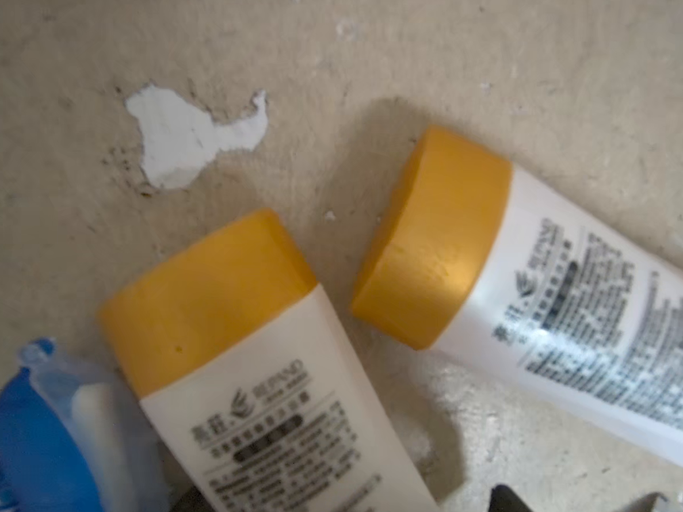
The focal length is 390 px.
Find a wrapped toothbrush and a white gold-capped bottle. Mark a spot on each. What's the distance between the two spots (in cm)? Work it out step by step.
Wrapped toothbrush: pixel (52, 427), depth ~ 7.7 cm
White gold-capped bottle: pixel (278, 391), depth ~ 7.4 cm
Gap across the image ~ 4.6 cm
Depth gap = 7.7 - 7.4 = 0.3 cm
Straight-line distance = sqrt(gap across the image**2 + depth gap**2) = sqrt(4.6**2 + 0.3**2) = 4.6 cm
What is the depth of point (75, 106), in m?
0.083
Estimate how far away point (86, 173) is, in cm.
8.5
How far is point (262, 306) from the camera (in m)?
0.074
